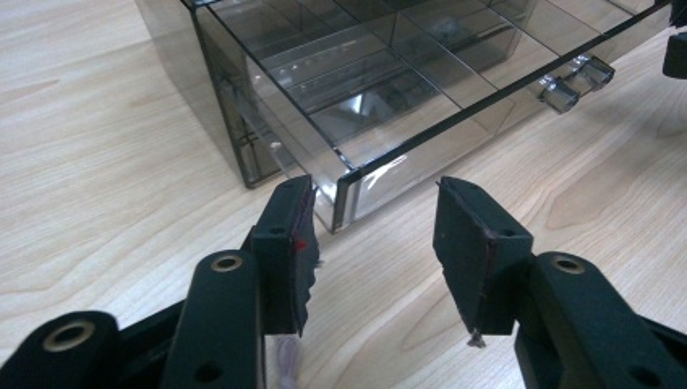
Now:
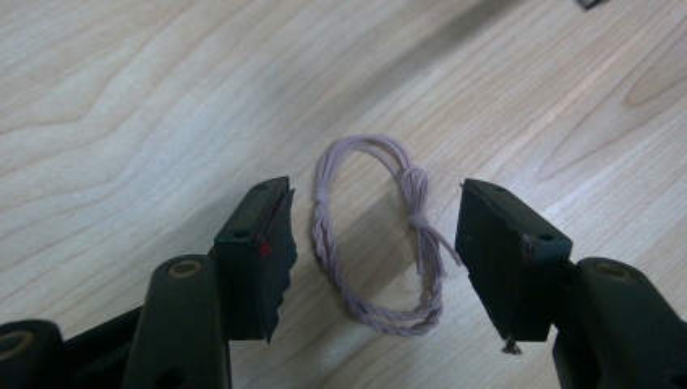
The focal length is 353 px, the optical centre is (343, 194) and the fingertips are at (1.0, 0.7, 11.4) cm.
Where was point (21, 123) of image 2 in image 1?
[4, 291]
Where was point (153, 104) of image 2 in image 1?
[105, 279]
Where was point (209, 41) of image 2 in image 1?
[160, 235]
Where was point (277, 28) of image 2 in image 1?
[210, 227]
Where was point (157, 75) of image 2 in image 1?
[116, 257]
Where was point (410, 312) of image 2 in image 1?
out of view
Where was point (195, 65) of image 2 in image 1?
[145, 252]
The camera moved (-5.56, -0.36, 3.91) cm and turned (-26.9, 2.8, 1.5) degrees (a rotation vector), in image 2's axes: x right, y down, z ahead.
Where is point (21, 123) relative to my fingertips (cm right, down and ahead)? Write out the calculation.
Match in image 1: (4, 291)
Lens distortion: small
Without the rotation = (4, 291) rotated by (26.9, -2.8, -1.5) degrees = (-22, 132)
Shift in x = -22 − 21 = -43 px
Pixels from centre = -22 − 343 = -365 px
Depth = (focal length × move right − pixels from centre × move ahead) / shift = (353 × (-5.56) − (-365) × 3.91) / (-43) = (-1962.68 − (-1427.15)) / (-43) = -535.53 / (-43) = 12.5 cm
Right of the camera = (x − centre x) × depth / focal length = (21 − 343) × 12.5 / 353 = -11.4 cm
Down from the camera = (y − centre y) × depth / focal length = (123 − 194) × 12.5 / 353 = -2.5 cm
From the fingertips = (right, down, depth) − fingertips = (-11.4, -2.5, 12.5) − (1.0, 0.7, 11.4) = (-12.4, -3.2, 1.1) cm
Is that point where the fingertips would close? no
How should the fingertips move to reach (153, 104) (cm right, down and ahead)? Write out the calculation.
Match in image 1: (105, 279)
Lens distortion: small
Without the rotation = (105, 279) rotated by (26.9, -2.8, -1.5) degrees = (80, 117)
Shift in x = 80 − 153 = -73 px
Pixels from centre = 80 − 343 = -263 px
Depth = (focal length × move right − pixels from centre × move ahead) / shift = (353 × (-5.56) − (-263) × 3.91) / (-73) = (-1962.68 − (-1028.33)) / (-73) = -934.35 / (-73) = 12.8 cm
Right of the camera = (x − centre x) × depth / focal length = (153 − 343) × 12.8 / 353 = -6.9 cm
Down from the camera = (y − centre y) × depth / focal length = (104 − 194) × 12.8 / 353 = -3.3 cm
From the fingertips = (right, down, depth) − fingertips = (-6.9, -3.3, 12.8) − (1.0, 0.7, 11.4) = (-7.9, -4.0, 1.4) cm
Is that point where the fingertips would close? no
